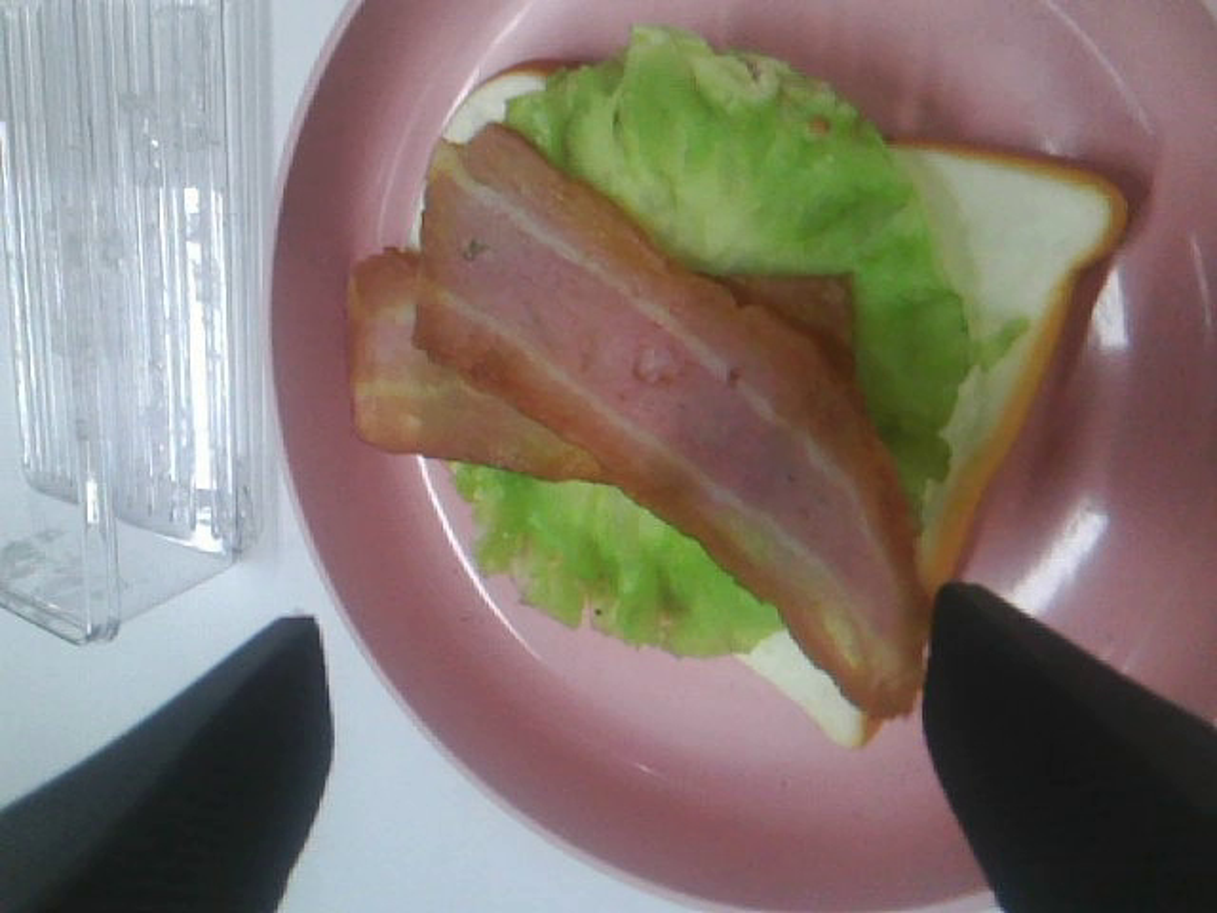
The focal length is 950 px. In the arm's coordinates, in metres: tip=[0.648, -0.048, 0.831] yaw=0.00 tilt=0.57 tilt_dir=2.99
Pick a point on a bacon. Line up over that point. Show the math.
Bacon: pixel (715, 413)
Where the gripper would land: (750, 545)
Error right in the image ≈ -0.012 m
Error up in the image ≈ 0.019 m
Image right, in the arm's axes = (cos(yaw), sin(yaw)) = (cos(0.00), sin(0.00)) = (1.000, 0.000)
Image up, in the arm's axes = (-sin(yaw), cos(yaw)) = (0.000, 1.000)
Move = error right * image right + error up * image up = -0.012 * (1.000, 0.000) + 0.019 * (0.000, 1.000) = (-0.012, 0.019) m
Goal = tip + move = (0.648, -0.048) + (-0.012, 0.019) = (0.636, -0.029) m
Length of the move = sqrt((-0.012)^2 + 0.019^2) = 0.022 m
Lined up before the move (within 0.02 m)? 0.022 >= 0.02, so no
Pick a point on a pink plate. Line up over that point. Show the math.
Pink plate: pixel (666, 765)
Where the gripper would land: (750, 545)
Error right in the image ≈ -0.027 m
Error up in the image ≈ -0.069 m
Image right, in the arm's axes = (cos(yaw), sin(yaw)) = (cos(0.00), sin(0.00)) = (1.000, 0.000)
Image up, in the arm's axes = (-sin(yaw), cos(yaw)) = (0.000, 1.000)
Move = error right * image right + error up * image up = -0.027 * (1.000, 0.000) + (-0.069) * (0.000, 1.000) = (-0.027, -0.069) m
Goal = tip + move = (0.648, -0.048) + (-0.027, -0.069) = (0.621, -0.117) m
Length of the move = sqrt((-0.027)^2 + (-0.069)^2) = 0.074 m
Lined up before the move (within 0.02 m)? 0.074 >= 0.02, so no
